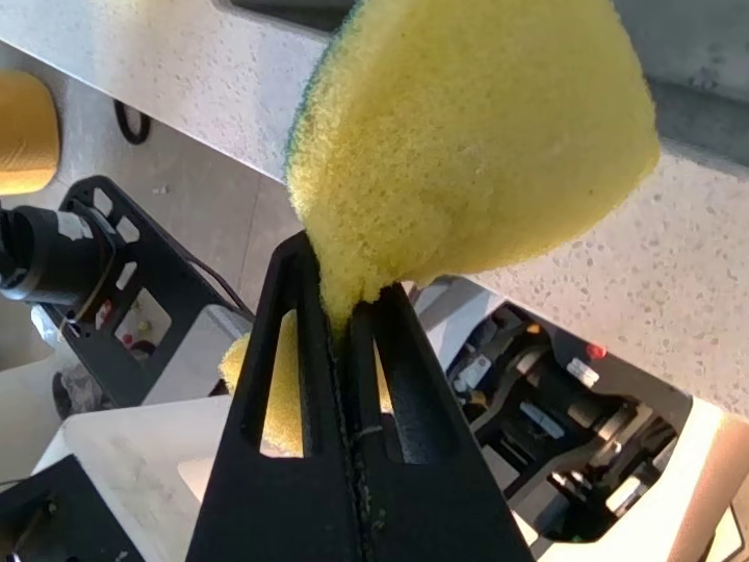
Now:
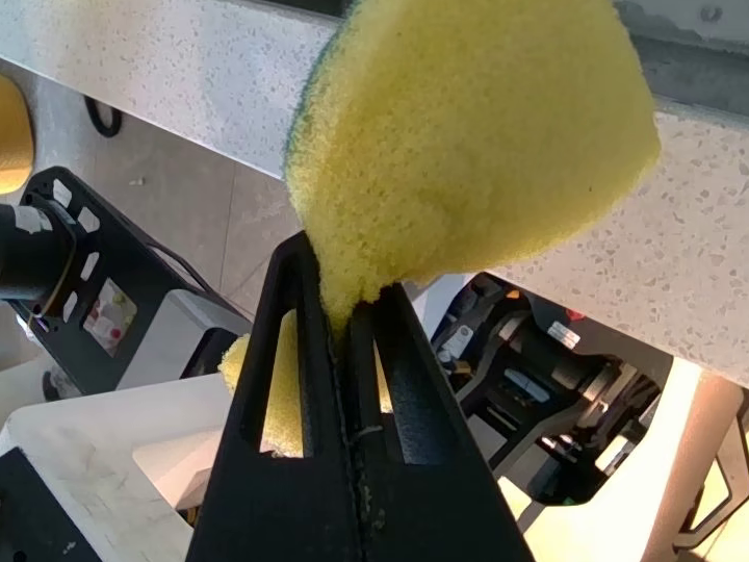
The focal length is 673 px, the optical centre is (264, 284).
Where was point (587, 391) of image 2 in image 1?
[602, 430]
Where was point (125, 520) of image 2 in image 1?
[172, 534]
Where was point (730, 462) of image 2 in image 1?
[745, 511]
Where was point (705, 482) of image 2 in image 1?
[717, 530]
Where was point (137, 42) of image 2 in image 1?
[194, 62]
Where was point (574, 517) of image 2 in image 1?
[583, 555]
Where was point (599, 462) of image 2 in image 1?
[610, 502]
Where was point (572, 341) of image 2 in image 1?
[591, 380]
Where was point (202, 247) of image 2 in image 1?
[221, 259]
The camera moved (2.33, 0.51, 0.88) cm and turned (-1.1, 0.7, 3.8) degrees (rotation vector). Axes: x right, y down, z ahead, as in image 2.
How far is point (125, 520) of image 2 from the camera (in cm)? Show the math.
Same point in image 1: (172, 534)
Lens distortion: small
Without the rotation = (172, 534) rotated by (1.1, -0.7, -3.8) degrees = (181, 526)
Disparity in x = 181 - 125 = 56 px
Pixels from centre = 181 - 264 = -83 px
Depth = (focal length · move right - pixels from centre · move ahead) / disparity = (673 · 2.33 - (-83) · 0.88) / 56 = (1568.09 - (-73.04)) / 56 = 1641.13 / 56 = 29.3 cm
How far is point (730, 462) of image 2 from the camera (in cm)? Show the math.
Same point in image 1: (745, 511)
Lens distortion: small
Without the rotation = (745, 511) rotated by (1.1, -0.7, -3.8) degrees = (743, 463)
Disparity in x = 743 - 730 = 13 px
Pixels from centre = 743 - 264 = 479 px
Depth = (focal length · move right - pixels from centre · move ahead) / disparity = (673 · 2.33 - 479 · 0.88) / 13 = (1568.09 - 421.52) / 13 = 1146.57 / 13 = 88.2 cm
